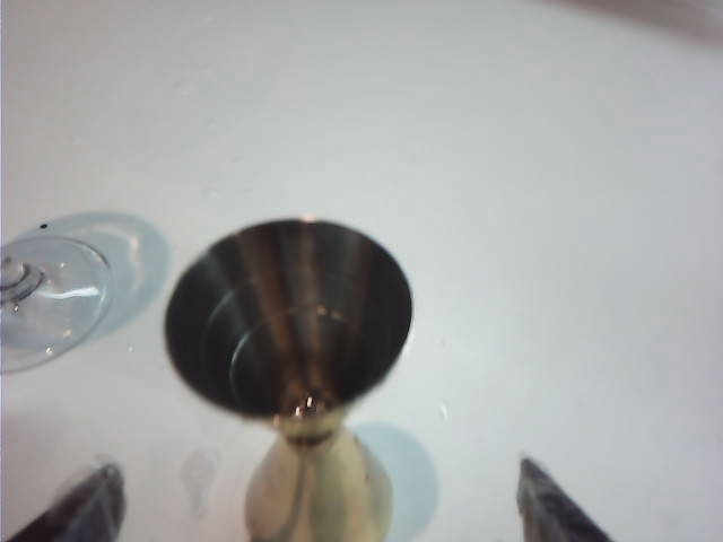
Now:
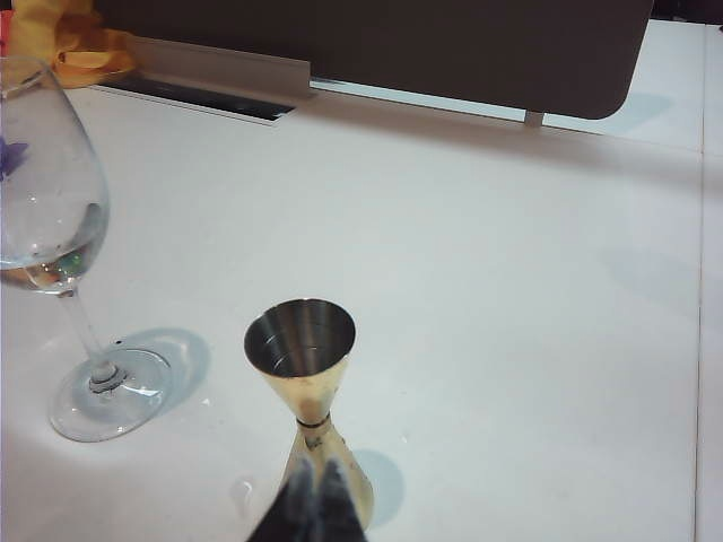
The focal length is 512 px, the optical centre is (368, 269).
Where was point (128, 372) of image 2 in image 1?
[45, 274]
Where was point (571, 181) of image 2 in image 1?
[680, 51]
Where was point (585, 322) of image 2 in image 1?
[703, 255]
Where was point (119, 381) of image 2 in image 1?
[31, 287]
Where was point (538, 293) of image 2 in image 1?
[637, 206]
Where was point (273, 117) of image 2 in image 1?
out of view
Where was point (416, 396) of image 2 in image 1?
[460, 347]
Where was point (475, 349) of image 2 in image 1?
[546, 282]
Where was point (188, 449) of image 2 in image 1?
[126, 400]
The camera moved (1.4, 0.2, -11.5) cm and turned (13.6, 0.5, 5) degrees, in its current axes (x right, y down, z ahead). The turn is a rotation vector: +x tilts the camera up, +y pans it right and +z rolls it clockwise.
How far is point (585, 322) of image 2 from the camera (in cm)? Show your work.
Match in image 1: (703, 255)
Lens distortion: small
With the camera's turn undone = (703, 255) rotated by (-13.6, -0.5, -5) degrees = (704, 348)
Shift in x = 704 - 585 = 119 px
Pixels from centre = 704 - 368 = 336 px
Depth = (focal length · move right - pixels from centre · move ahead) / shift = (512 · 1.4 - 336 · (-11.5)) / 119 = (716.8 - (-3864)) / 119 = 4580.8 / 119 = 38.5 cm
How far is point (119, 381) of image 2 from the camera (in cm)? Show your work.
Match in image 1: (31, 287)
Lens distortion: small
With the camera's turn undone = (31, 287) rotated by (-13.6, -0.5, -5) degrees = (18, 444)
Shift in x = 18 - 119 = -101 px
Pixels from centre = 18 - 368 = -350 px
Depth = (focal length · move right - pixels from centre · move ahead) / shift = (512 · 1.4 - (-350) · (-11.5)) / (-101) = (716.8 - 4025) / (-101) = -3308.2 / (-101) = 32.8 cm
